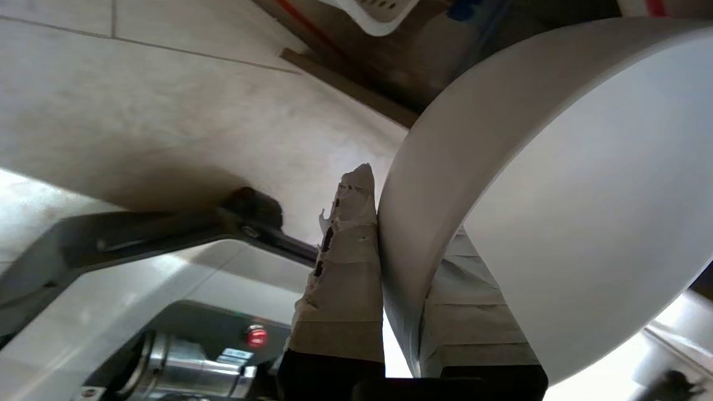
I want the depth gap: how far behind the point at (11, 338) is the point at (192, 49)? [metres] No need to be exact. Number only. 0.17
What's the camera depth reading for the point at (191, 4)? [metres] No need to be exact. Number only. 0.54
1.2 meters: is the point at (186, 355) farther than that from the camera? No.
